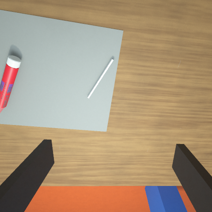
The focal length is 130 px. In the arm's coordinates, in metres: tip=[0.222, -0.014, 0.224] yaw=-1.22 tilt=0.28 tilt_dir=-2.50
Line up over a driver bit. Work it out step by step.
Driver bit: pixel (100, 78)
Spot straight below the gripper: (107, 78)
Gap right in the image: about -0.013 m
Gap up in the image: about 0.003 m
Image right, in the arm's axes = (cos(yaw), sin(yaw)) = (cos(-1.22), sin(-1.22)) = (0.344, -0.939)
Image up, in the arm's axes = (-sin(yaw), cos(yaw)) = (0.939, 0.344)
Move = gap right * image right + gap up * image up = -0.013 * (0.344, -0.939) + 0.003 * (0.939, 0.344) = (-0.002, 0.013) m
Goal = tip + move = (0.222, -0.014) + (-0.002, 0.013) = (0.220, -0.001) m
Distance to move = sqrt((-0.002)^2 + 0.013^2) = 0.013 m
Lined up before moving (within 0.02 m)? 0.013 < 0.02, so yes
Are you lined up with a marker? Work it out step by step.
Marker: pixel (7, 82)
Spot straight below the gripper: (107, 78)
Gap right in the image: about -0.162 m
Gap up in the image: about 0.001 m
Image right, in the arm's axes = (cos(yaw), sin(yaw)) = (cos(-1.22), sin(-1.22)) = (0.344, -0.939)
Image up, in the arm's axes = (-sin(yaw), cos(yaw)) = (0.939, 0.344)
Move = gap right * image right + gap up * image up = -0.162 * (0.344, -0.939) + 0.001 * (0.939, 0.344) = (-0.055, 0.152) m
Goal = tip + move = (0.222, -0.014) + (-0.055, 0.152) = (0.167, 0.138) m
Distance to move = sqrt((-0.055)^2 + 0.152^2) = 0.162 m
Lined up (within 0.02 m)? 0.162 >= 0.02, so no
